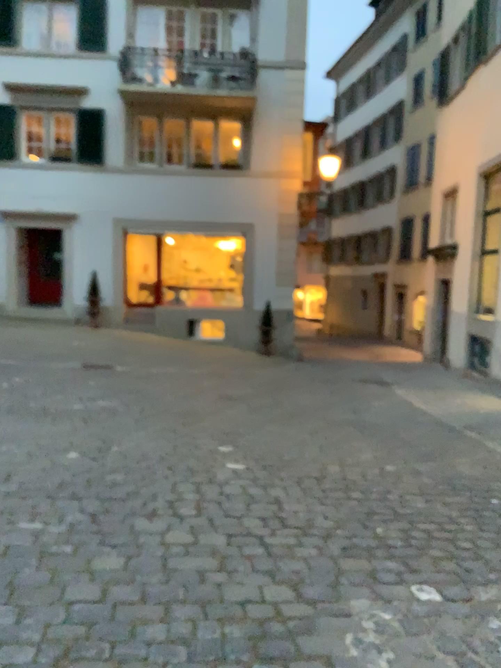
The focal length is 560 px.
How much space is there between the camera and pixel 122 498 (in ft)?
11.2

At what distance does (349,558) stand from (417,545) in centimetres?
50

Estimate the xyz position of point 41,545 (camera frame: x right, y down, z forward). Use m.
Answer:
(-1.00, 1.05, 2.70)

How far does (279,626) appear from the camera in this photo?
2.20m

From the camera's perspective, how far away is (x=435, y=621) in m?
2.38

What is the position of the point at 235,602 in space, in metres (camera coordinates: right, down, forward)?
(-0.06, 1.15, 2.34)

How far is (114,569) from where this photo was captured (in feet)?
8.29

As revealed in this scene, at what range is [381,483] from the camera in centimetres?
422

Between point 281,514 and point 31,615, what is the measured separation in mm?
1620

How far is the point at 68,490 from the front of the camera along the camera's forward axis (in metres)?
3.44

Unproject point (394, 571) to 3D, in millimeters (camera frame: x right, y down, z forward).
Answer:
(714, 1209, 2768)

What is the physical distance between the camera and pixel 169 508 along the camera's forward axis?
10.9ft

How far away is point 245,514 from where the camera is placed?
334cm

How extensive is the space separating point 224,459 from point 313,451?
879mm

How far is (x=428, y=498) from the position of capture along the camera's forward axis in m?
3.95
